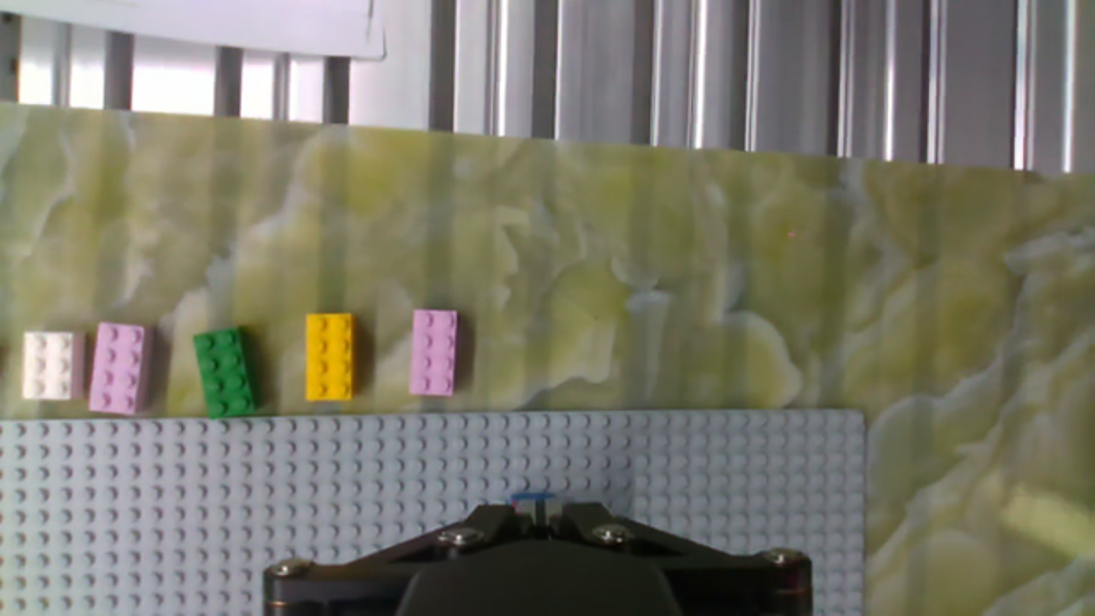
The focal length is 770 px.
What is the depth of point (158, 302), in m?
0.286
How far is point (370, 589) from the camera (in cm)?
11.5
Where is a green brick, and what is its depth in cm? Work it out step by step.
Pixel: (218, 344)
Opposite edges: (217, 330), (233, 416)
Apparent size = sqrt((233 - 217)^2 + (416 - 330)^2) = 87 px
Physical size: about 3.1 cm
Distance = focal length * physical size / apparent size = 770 * 3.1 / 87 = 27.4 cm
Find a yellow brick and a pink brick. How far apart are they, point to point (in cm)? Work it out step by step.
Yellow brick: at (329, 384), depth: about 28.3 cm
Pink brick: at (435, 322), depth: about 28.7 cm
Gap across the image: about 4.4 cm
Depth gap = 28.7 - 28.3 = 0.4 cm
Total distance = sqrt(gap across the image^2 + depth gap^2) = sqrt(4.4^2 + 0.4^2) = 4.4 cm
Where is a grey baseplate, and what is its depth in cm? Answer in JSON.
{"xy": [158, 507], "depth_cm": 28.5}
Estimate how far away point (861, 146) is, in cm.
31.5
